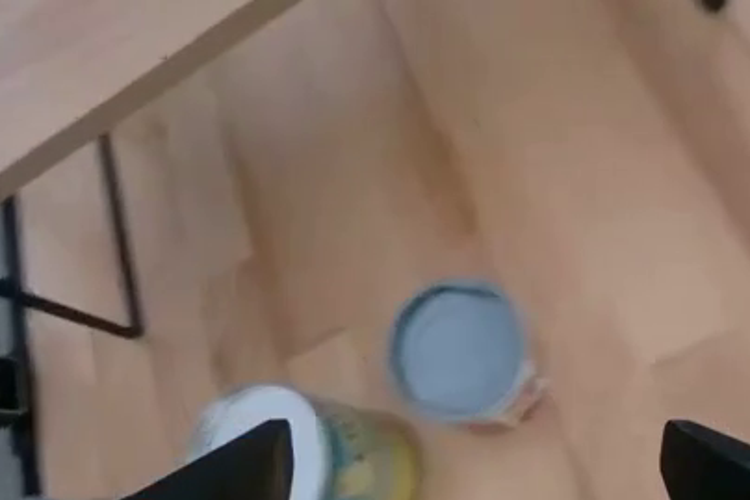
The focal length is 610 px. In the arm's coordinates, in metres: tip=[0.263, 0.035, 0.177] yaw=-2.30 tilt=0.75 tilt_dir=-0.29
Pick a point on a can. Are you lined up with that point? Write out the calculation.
Can: pixel (357, 471)
Going straight down, the gripper lands at: (603, 494)
Error right in the image ≈ -0.088 m
Error up in the image ≈ 0.007 m
Image right, in the arm's axes = (cos(yaw), sin(yaw)) = (cos(-2.30), sin(-2.30)) = (-0.666, -0.746)
Image up, in the arm's axes = (-sin(yaw), cos(yaw)) = (0.746, -0.666)
Move = error right · image right + error up · image up = -0.088 · (-0.666, -0.746) + 0.007 · (0.746, -0.666) = (0.064, 0.061) m
Goal = tip + move = (0.263, 0.035) + (0.064, 0.061) = (0.327, 0.096) m
Length of the move = √(0.064² + 0.061²) = 0.088 m
Lined up (within 0.02 m)? 0.088 ≥ 0.02, so no
